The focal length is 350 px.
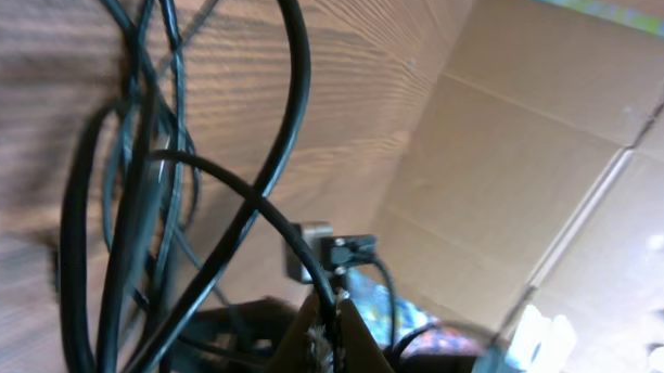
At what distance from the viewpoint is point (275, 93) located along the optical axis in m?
0.255

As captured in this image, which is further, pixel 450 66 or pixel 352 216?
pixel 450 66

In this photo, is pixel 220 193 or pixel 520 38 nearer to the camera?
pixel 220 193

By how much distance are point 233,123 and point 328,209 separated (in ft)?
1.018

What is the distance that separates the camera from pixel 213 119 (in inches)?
8.28

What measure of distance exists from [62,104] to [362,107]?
34.8 centimetres

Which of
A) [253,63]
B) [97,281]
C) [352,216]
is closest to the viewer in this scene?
[97,281]

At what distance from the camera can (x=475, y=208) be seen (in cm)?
88.3

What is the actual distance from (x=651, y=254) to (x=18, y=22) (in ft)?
3.497

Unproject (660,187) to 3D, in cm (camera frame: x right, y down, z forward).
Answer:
(70.5, 0.1, 74.5)

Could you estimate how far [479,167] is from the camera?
86.4cm

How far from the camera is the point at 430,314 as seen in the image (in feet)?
3.186

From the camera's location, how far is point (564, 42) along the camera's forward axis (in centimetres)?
75.9

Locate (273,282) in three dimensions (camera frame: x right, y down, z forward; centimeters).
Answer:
(-7.6, 12.5, 45.9)

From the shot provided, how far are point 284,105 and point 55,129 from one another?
0.533 ft

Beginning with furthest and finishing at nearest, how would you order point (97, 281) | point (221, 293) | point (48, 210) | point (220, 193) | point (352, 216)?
1. point (352, 216)
2. point (221, 293)
3. point (220, 193)
4. point (97, 281)
5. point (48, 210)

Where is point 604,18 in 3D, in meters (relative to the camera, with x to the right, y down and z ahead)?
(0.572, -0.351, 0.729)

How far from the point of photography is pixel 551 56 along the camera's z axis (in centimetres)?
77.2

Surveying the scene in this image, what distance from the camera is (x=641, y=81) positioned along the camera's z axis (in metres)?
0.724

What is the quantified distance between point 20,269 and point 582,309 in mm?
1051

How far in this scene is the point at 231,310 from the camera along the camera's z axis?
21.1cm

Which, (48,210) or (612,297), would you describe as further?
(612,297)

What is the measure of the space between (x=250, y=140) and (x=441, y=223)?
0.758 metres
